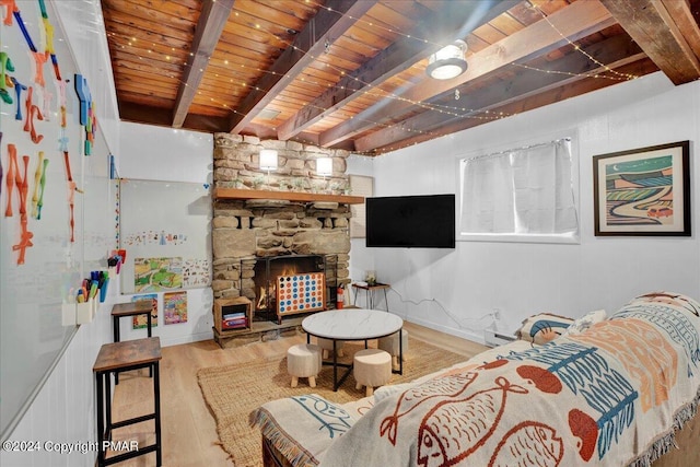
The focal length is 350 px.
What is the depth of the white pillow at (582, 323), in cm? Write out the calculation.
Opposite edges: (563, 334), (606, 312)
Real size ≈ 29.7 cm
Size in pixels = √((606 - 563)² + (334 - 312)²) = 48 px
Depth = focal length · real size / size in pixels = 350 · 29.7 / 48 = 216.6 cm
